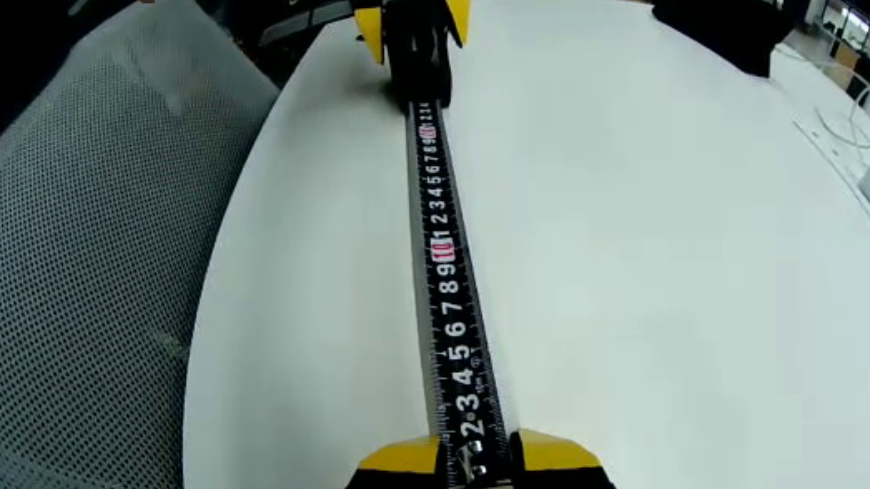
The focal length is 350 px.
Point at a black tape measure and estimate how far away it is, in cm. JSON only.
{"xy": [468, 426], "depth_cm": 11.6}
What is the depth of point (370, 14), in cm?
20.6
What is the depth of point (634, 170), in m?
0.205
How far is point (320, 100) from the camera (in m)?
0.284
